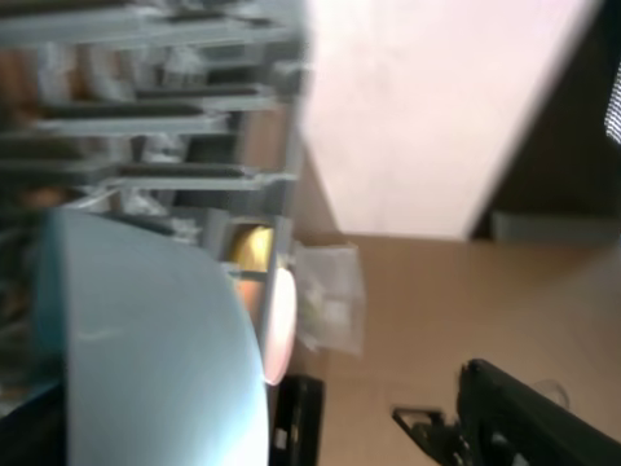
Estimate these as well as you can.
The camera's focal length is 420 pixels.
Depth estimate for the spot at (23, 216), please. 17.4 cm
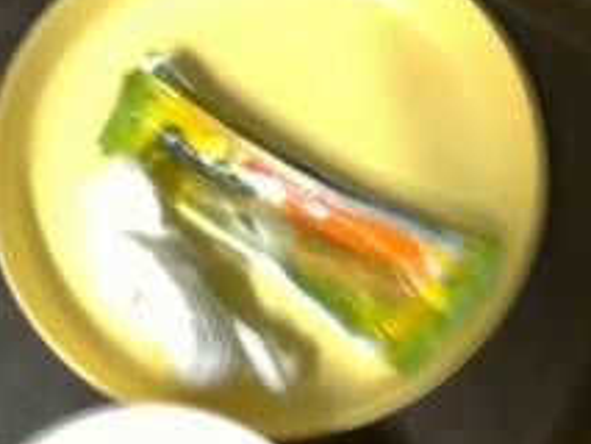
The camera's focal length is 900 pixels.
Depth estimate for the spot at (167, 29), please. 32.7 cm
